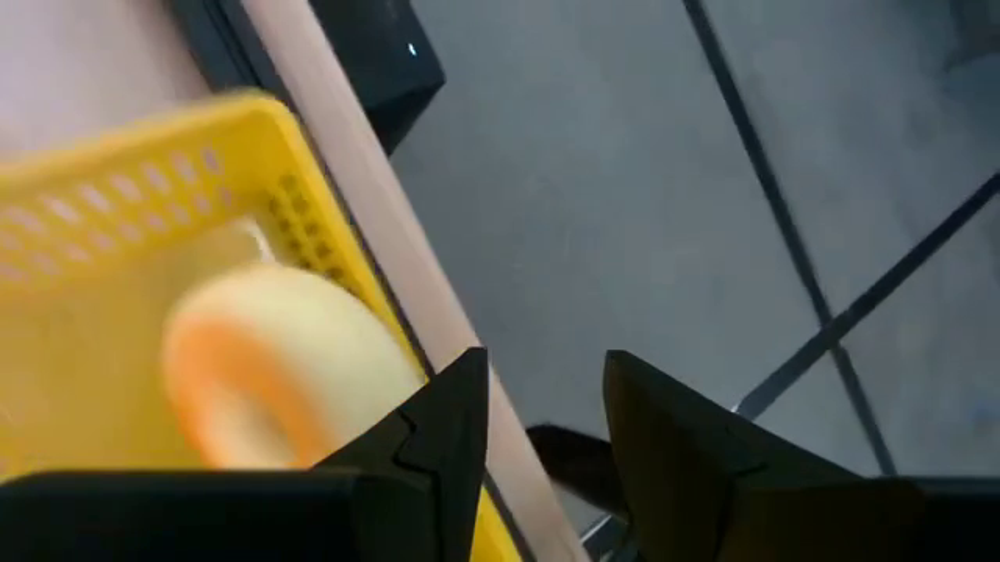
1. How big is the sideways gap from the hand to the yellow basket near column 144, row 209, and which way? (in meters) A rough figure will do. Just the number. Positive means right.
-0.11
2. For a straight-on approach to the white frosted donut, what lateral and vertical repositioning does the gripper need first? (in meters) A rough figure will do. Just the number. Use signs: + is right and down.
-0.06, 0.01
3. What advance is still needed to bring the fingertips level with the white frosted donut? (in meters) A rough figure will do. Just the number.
0.01
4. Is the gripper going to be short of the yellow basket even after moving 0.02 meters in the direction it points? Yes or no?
Yes
